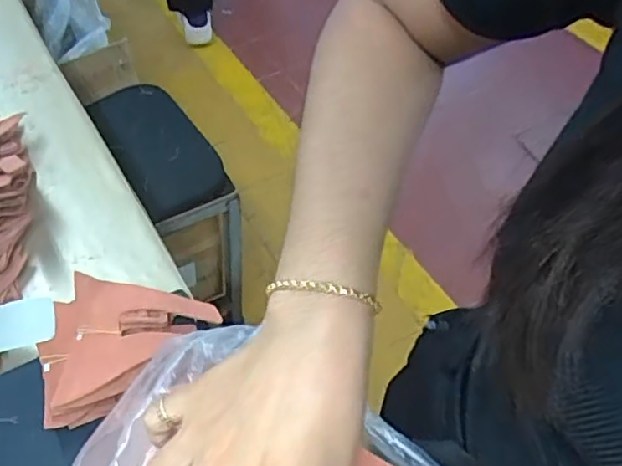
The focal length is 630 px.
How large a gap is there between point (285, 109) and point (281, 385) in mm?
1805

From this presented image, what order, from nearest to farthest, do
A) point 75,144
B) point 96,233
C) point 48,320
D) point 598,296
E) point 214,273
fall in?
1. point 598,296
2. point 48,320
3. point 96,233
4. point 75,144
5. point 214,273

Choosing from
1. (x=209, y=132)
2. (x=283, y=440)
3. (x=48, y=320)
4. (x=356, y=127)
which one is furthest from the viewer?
(x=209, y=132)

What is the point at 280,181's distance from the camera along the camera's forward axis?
182.8 centimetres

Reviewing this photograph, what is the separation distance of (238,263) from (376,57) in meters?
1.041

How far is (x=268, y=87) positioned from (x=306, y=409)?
74.77 inches

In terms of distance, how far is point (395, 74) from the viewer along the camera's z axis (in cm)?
35.1

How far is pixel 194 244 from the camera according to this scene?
1212 mm

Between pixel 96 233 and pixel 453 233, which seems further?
pixel 453 233

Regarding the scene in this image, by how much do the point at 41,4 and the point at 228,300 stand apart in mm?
845

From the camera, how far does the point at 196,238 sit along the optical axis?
3.927ft

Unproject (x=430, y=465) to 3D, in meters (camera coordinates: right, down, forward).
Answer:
(0.062, 0.125, 0.355)

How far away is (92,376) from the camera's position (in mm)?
576

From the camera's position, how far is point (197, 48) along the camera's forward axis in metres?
2.094

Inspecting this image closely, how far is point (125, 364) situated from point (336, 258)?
35.5 centimetres

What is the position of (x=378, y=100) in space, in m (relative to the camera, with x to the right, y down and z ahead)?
(0.033, -0.069, 0.348)

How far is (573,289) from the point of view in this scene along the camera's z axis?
22.3cm

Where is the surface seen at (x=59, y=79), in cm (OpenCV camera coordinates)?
(-40.2, -24.8, 96.0)

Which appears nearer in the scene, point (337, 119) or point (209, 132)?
point (337, 119)

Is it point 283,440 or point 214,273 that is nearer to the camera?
point 283,440

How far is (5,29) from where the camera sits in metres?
1.017

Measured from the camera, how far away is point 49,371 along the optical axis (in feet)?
1.989

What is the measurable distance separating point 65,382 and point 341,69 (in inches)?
16.24
